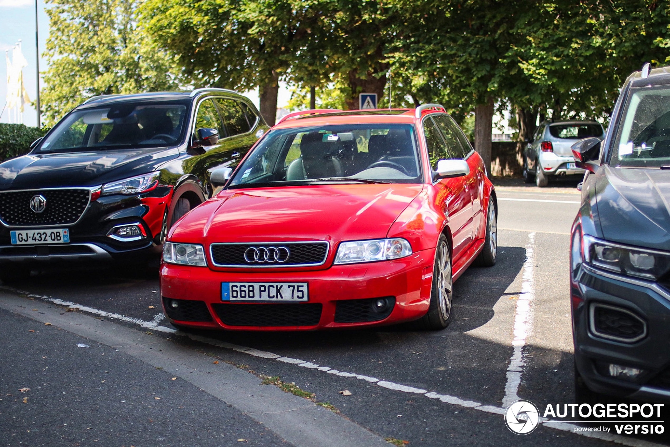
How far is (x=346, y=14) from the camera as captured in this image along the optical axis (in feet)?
84.7

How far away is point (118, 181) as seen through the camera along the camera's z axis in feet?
23.6

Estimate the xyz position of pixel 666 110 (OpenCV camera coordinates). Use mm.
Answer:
(2057, -701, 4891)

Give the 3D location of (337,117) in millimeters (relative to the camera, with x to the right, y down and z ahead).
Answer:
(19, -901, 6738)

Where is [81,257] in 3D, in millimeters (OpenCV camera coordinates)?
(-2263, 301, 7043)

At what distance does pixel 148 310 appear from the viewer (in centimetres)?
647

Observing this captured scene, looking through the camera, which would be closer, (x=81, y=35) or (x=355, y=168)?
(x=355, y=168)

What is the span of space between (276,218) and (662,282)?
8.62 feet

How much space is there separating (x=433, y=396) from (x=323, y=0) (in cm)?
2307

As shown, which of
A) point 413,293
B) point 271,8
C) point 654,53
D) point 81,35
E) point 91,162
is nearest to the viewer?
point 413,293

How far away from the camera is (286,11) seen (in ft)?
88.3

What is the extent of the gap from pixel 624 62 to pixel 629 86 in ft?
59.9

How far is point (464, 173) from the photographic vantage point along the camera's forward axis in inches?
234

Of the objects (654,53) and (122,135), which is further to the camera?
(654,53)

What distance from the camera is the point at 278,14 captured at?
87.9ft

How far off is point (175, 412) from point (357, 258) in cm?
151

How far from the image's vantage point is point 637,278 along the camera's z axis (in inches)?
127

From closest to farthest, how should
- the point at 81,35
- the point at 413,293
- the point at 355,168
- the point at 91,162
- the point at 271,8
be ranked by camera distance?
the point at 413,293 → the point at 355,168 → the point at 91,162 → the point at 271,8 → the point at 81,35

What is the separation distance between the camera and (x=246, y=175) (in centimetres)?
638

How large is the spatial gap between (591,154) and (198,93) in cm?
515

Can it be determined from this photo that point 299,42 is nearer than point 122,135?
No

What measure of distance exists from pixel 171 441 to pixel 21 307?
145 inches

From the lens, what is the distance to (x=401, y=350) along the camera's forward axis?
16.5ft
